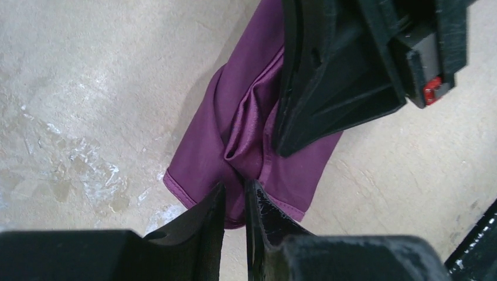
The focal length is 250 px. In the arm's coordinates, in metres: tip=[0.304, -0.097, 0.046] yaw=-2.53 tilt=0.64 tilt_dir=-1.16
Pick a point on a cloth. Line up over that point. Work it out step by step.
Cloth: at (225, 153)
Spot straight below the gripper: (235, 171)
Offset right in the picture ~ -0.007 m
Offset up in the picture ~ 0.013 m
Picture right, in the arm's axes = (cos(yaw), sin(yaw)) = (cos(-2.53), sin(-2.53)) = (-0.819, -0.574)
Picture up, in the arm's axes = (-sin(yaw), cos(yaw)) = (0.574, -0.819)
Move = offset right * picture right + offset up * picture up = -0.007 * (-0.819, -0.574) + 0.013 * (0.574, -0.819) = (0.013, -0.007) m
New position = tip + move = (0.304, -0.097) + (0.013, -0.007) = (0.317, -0.104) m
Length of the move = sqrt(0.013**2 + (-0.007)**2) = 0.015 m
Lined up before the move (within 0.02 m)? 0.015 < 0.02, so yes
